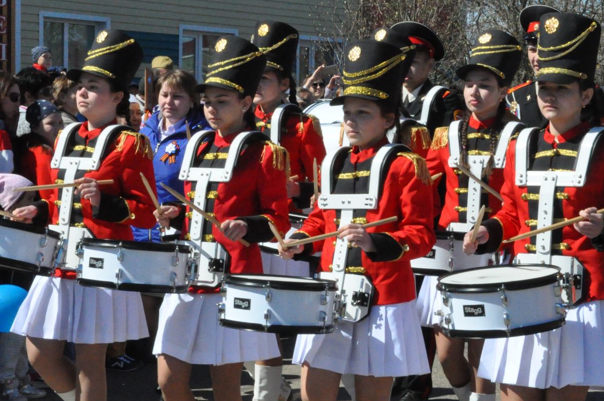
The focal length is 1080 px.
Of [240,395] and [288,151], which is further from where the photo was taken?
[288,151]

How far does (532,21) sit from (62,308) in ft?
12.0

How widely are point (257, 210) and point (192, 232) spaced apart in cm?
33

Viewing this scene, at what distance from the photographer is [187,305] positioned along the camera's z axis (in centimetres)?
498

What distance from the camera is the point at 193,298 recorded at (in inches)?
196

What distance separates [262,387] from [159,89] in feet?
8.15

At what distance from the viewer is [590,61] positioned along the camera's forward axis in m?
4.47

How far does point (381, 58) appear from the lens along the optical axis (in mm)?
4669

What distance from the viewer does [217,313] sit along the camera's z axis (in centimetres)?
493

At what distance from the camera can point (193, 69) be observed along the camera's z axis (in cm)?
1883

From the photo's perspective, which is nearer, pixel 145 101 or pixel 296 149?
pixel 296 149

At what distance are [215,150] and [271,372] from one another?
159 centimetres

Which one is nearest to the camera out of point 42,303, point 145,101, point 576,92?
point 576,92

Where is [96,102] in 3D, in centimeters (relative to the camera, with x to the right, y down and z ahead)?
(-103, -49, 546)

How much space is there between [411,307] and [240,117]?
4.25ft

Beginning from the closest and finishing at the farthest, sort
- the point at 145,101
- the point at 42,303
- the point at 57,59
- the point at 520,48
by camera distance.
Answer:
the point at 42,303, the point at 520,48, the point at 145,101, the point at 57,59

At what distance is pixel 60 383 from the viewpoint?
17.8 ft

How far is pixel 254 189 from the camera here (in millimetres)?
5098

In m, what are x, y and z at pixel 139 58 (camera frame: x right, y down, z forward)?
(-0.84, -0.73, 5.63)

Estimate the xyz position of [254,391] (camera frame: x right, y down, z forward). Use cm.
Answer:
(-28, 111, 632)

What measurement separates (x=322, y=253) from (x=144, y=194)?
1.11 metres

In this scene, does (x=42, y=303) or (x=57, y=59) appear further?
(x=57, y=59)

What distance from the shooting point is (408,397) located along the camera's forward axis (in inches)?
279
